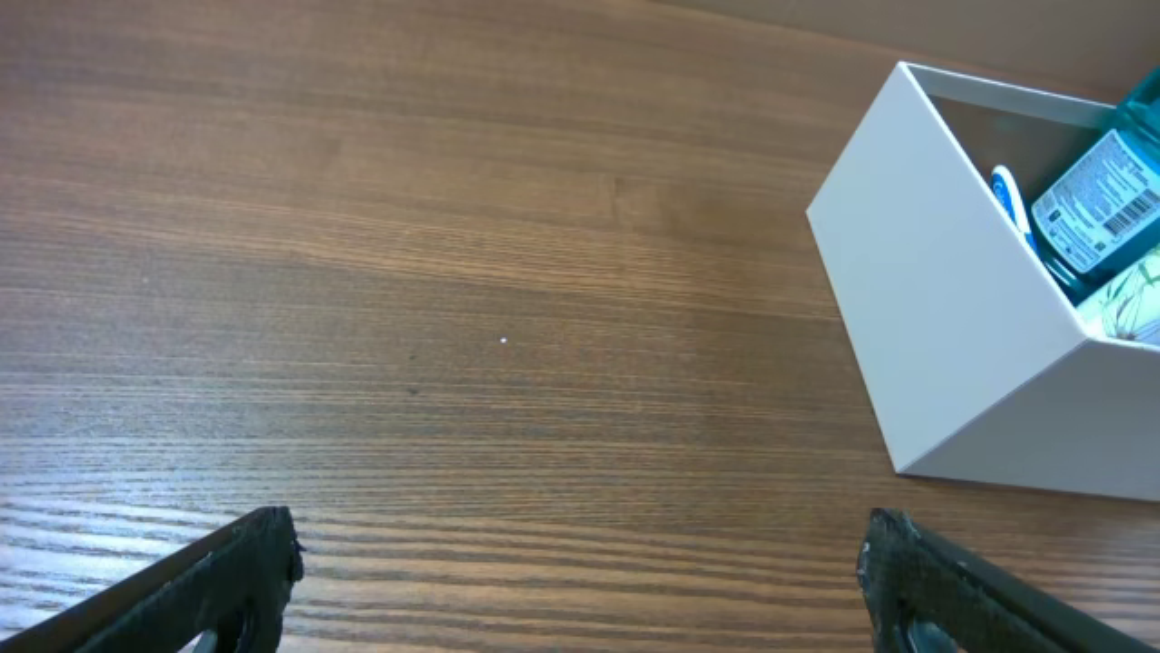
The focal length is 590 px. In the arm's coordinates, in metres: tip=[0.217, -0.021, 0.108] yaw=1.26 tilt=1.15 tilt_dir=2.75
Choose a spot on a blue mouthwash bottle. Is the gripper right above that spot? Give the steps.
Blue mouthwash bottle: at (1097, 211)
Going straight down, the gripper lands: below the picture
Gap right in the picture ≈ 0.292 m
Gap up in the picture ≈ 0.212 m
Picture right, in the arm's axes = (cos(yaw), sin(yaw)) = (cos(1.26), sin(1.26)) = (0.306, 0.952)
Picture up, in the arm's axes = (-sin(yaw), cos(yaw)) = (-0.952, 0.306)
Move = gap right × picture right + gap up × picture up = 0.292 × (0.306, 0.952) + 0.212 × (-0.952, 0.306) = (-0.112, 0.343) m
Target = tip + move = (0.217, -0.021) + (-0.112, 0.343) = (0.105, 0.322) m
Distance to move = √((-0.112)² + 0.343²) = 0.361 m
Lined up (within 0.02 m)? 0.361 ≥ 0.02, so no
